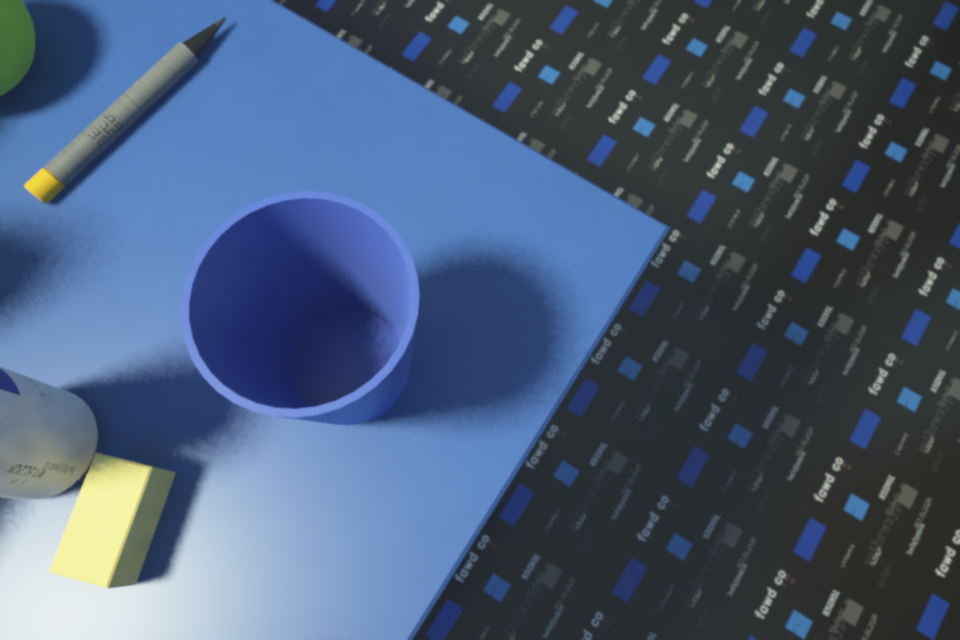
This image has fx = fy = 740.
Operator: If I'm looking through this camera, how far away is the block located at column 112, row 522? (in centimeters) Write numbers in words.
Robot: Thirty-two centimetres
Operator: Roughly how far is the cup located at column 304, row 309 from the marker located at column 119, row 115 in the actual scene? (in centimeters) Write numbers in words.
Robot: Sixteen centimetres
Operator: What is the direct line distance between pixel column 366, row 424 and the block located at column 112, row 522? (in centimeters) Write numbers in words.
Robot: Twelve centimetres
